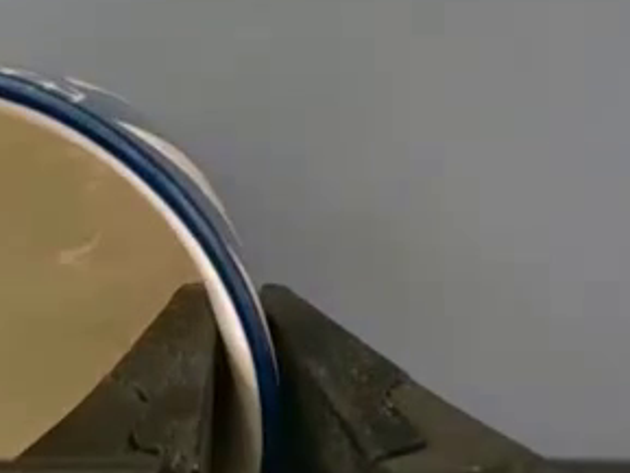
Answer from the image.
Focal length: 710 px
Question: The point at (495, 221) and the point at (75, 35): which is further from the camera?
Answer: point at (495, 221)

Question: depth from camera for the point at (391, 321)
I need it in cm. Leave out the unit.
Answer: 21.2

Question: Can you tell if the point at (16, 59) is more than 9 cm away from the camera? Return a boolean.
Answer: True

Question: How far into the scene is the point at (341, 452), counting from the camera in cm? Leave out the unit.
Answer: 6.7

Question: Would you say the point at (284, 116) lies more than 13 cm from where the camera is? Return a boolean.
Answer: True

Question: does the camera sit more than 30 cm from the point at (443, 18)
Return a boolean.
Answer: False

